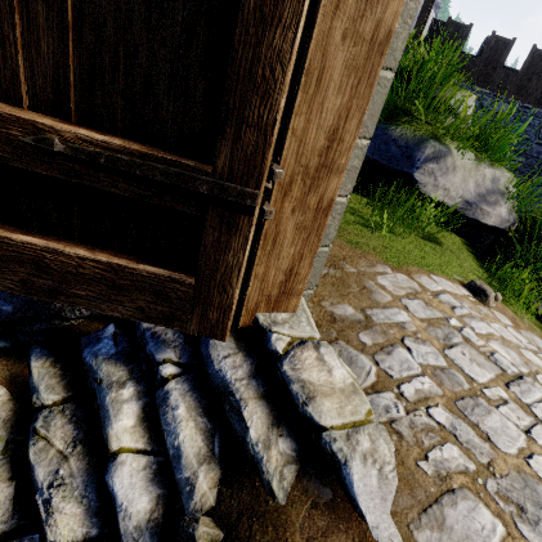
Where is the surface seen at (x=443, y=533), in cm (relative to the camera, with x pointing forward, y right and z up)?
(168, 77, -117)

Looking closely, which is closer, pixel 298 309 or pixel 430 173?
pixel 298 309

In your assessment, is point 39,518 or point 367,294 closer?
point 39,518

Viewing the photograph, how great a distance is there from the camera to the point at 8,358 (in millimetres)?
2575

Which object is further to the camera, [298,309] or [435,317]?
[435,317]

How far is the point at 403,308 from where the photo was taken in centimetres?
320

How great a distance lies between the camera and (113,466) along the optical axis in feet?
6.68

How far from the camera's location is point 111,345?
103 inches

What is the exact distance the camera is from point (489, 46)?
19.4 meters

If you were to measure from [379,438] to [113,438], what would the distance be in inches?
54.7

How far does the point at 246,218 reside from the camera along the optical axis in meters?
1.90

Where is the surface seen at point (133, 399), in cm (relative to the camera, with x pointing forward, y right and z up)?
(236, -79, -75)

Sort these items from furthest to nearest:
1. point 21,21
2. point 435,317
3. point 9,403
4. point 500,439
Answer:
1. point 435,317
2. point 9,403
3. point 500,439
4. point 21,21

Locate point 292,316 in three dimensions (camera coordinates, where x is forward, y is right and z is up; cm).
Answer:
(267, 15, -31)

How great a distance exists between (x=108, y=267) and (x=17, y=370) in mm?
1072

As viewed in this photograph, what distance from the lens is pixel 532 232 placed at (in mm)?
5923

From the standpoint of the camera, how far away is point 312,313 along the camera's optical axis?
2.94m

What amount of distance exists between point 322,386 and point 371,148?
3.96 m

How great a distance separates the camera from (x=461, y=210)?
551cm

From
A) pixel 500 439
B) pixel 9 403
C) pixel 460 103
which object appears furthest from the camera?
pixel 460 103

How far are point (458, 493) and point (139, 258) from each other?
195 centimetres

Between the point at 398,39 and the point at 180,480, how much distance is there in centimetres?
246

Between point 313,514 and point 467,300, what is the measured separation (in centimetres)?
284
